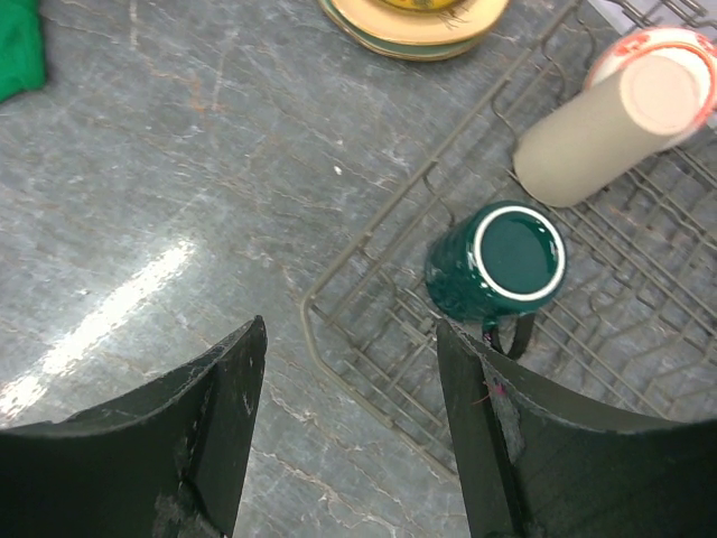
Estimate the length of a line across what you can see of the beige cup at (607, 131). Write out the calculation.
Physical size ≈ 6.9 cm
Edge pixels: (582, 93), (631, 167)
Size in the image = √((631 - 582)² + (167 - 93)²) = 89 px
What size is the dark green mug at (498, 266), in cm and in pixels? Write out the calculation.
Physical size ≈ 10.5 cm
Edge pixels: (462, 320), (537, 212)
Size in the image = √((537 - 462)² + (320 - 212)²) = 131 px
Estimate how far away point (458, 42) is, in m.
0.410
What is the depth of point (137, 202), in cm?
36.6
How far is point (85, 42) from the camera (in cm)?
38.2
